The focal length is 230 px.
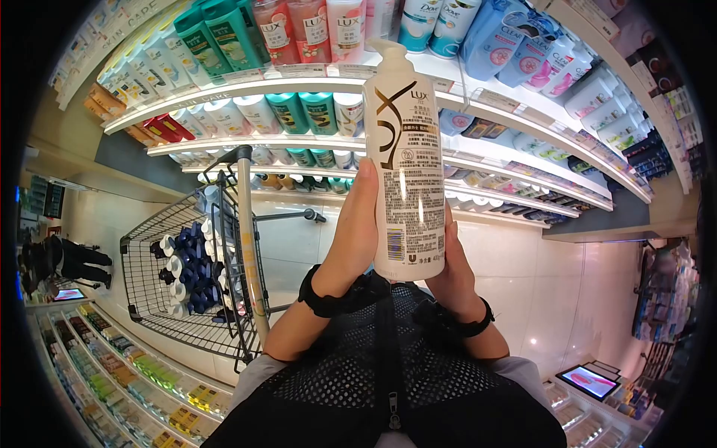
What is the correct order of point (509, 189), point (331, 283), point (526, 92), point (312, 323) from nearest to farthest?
point (331, 283) → point (312, 323) → point (526, 92) → point (509, 189)

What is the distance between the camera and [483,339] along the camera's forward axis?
276 mm

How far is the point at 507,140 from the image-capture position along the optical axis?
69.3cm

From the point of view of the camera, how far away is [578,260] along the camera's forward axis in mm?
1574

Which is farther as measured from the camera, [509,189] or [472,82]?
[509,189]

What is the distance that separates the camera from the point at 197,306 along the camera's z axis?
66.2cm

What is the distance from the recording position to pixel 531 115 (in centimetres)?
36.7

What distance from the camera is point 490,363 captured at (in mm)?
273

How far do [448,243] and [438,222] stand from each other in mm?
26

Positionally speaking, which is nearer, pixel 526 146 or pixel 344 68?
pixel 344 68

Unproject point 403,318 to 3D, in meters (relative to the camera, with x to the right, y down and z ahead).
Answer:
(0.060, 0.144, 0.351)

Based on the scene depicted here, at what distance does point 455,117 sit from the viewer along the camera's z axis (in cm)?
57.6

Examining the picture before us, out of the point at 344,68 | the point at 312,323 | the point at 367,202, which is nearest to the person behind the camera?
the point at 367,202

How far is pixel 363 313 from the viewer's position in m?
0.37

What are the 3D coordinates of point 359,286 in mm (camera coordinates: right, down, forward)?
(-8, 63, 252)

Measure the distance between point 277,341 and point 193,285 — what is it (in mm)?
670

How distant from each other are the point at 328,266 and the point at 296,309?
103mm

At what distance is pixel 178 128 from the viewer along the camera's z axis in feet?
1.73

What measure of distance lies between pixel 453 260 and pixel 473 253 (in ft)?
4.55

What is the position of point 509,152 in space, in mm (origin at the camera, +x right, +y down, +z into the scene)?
(520, -283, 689)

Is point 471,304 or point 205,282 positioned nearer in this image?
point 471,304

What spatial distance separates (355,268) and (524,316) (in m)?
1.85

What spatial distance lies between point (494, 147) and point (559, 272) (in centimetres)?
159.6
